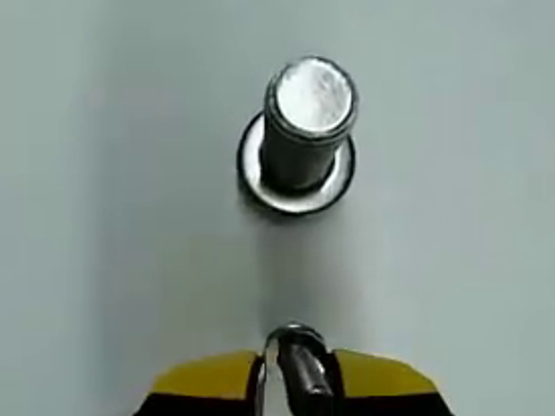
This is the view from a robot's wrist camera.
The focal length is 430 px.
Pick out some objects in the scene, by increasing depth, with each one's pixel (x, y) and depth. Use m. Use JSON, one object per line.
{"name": "silver metal cylinder", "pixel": [309, 106], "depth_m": 0.080}
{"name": "metal ring", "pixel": [338, 180], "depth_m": 0.127}

